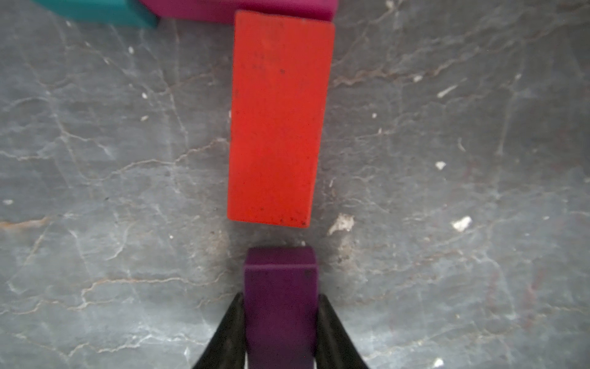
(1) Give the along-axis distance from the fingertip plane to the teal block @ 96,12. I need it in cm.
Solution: 1.8 cm
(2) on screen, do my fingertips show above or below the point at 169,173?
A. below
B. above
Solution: A
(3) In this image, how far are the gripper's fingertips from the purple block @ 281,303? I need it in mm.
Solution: 20 mm
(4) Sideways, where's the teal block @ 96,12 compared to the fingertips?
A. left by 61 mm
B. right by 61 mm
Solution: A
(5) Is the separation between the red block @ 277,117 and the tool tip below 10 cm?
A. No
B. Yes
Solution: B
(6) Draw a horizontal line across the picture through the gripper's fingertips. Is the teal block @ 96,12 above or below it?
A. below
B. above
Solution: B
